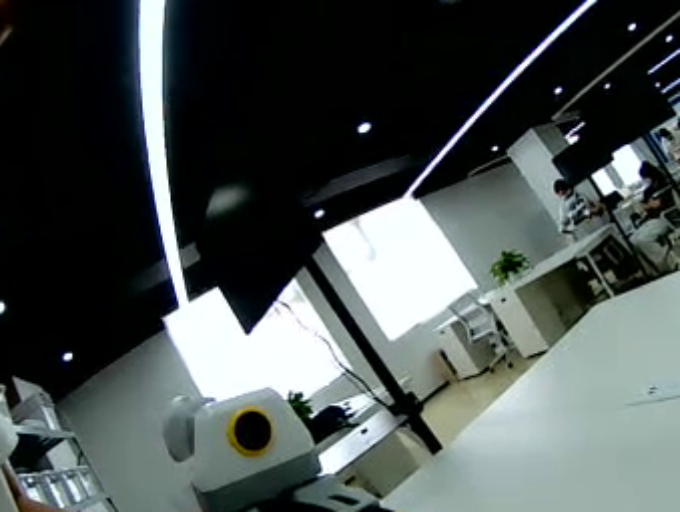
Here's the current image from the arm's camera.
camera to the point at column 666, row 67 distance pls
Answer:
Approximately 472.2 cm.
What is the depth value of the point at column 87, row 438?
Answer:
It's about 385.2 cm away.
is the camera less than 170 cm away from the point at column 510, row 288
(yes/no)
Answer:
No
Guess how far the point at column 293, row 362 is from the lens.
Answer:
Its depth is about 465.4 cm.
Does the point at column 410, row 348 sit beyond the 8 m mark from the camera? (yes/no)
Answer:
No
